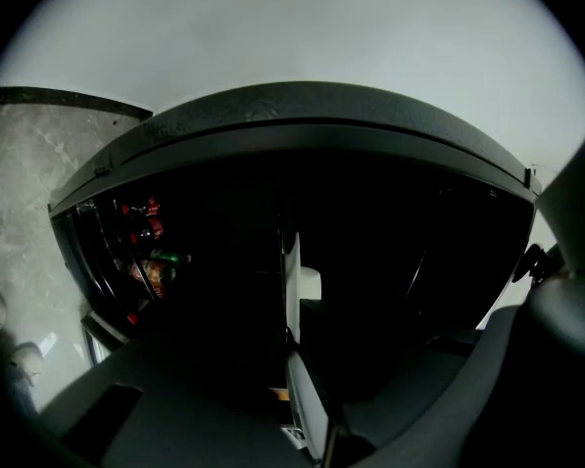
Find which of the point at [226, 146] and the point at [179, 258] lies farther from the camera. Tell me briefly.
The point at [179, 258], it's more distant.
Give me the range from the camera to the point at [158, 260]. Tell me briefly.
Roughly 28.1 cm from the viewpoint.
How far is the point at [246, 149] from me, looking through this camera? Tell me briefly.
Around 6.6 cm.
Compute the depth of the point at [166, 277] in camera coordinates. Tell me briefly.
27.6 cm from the camera.
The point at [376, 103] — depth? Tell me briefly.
It's 5.6 cm away.
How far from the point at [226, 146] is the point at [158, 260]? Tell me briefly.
37.4 cm or so.
